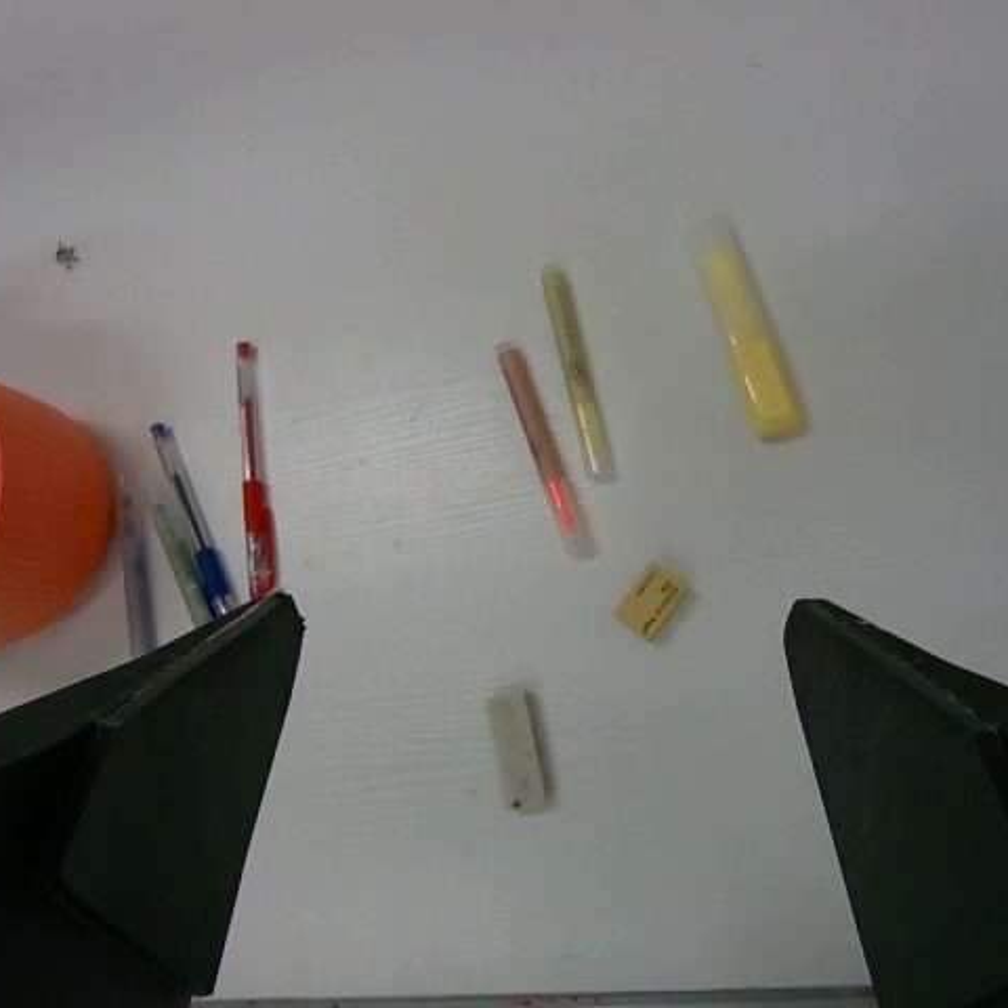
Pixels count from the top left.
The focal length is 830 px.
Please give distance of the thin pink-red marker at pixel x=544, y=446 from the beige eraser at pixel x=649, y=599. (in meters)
around 0.095 m
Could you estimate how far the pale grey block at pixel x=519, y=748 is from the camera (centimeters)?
around 39.2 cm
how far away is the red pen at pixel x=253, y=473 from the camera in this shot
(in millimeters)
around 459 mm
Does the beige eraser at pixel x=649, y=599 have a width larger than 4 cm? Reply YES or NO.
NO
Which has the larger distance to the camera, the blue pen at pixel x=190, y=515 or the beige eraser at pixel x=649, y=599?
the blue pen
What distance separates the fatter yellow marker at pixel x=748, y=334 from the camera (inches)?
around 15.9 in
